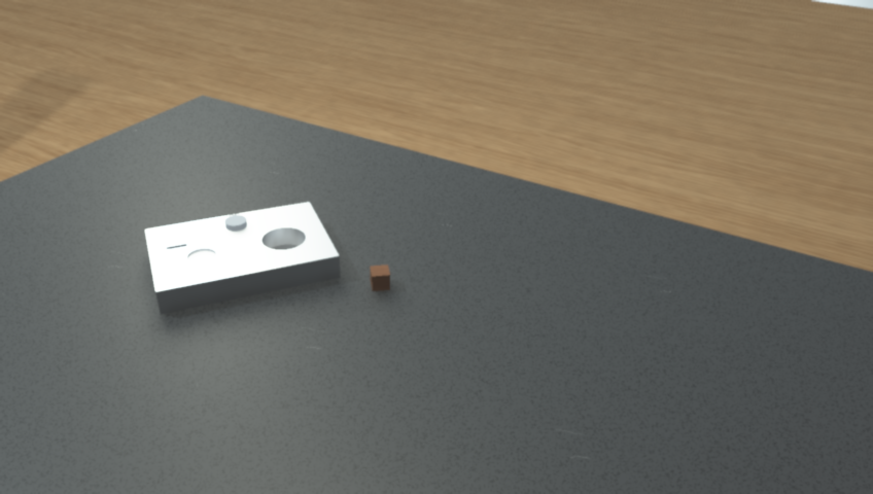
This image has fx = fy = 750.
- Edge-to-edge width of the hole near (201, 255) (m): 0.030
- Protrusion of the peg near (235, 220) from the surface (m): 0.007
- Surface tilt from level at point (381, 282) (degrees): 90
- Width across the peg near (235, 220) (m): 0.025
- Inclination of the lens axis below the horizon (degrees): 32
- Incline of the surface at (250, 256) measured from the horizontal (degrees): 0
